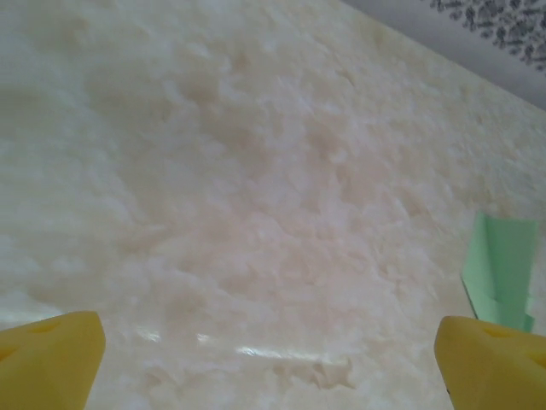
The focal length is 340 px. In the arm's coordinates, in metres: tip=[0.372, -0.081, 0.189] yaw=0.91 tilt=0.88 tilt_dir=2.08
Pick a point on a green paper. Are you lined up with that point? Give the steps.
Green paper: pixel (501, 251)
Spot straight below the gripper: (166, 326)
Offset right in the picture ≈ 0.367 m
Offset up in the picture ≈ 0.083 m
Picture right, in the arm's axes = (cos(yaw), sin(yaw)) = (cos(0.91), sin(0.91)) = (0.614, 0.790)
Picture up, in the arm's axes = (-sin(yaw), cos(yaw)) = (-0.790, 0.614)
Move = offset right × picture right + offset up × picture up = 0.367 × (0.614, 0.790) + 0.083 × (-0.790, 0.614) = (0.160, 0.341) m
New position = tip + move = (0.372, -0.081) + (0.160, 0.341) = (0.532, 0.260) m
Distance to move = √(0.160² + 0.341²) = 0.377 m
Lined up (within 0.02 m)? 0.377 ≥ 0.02, so no
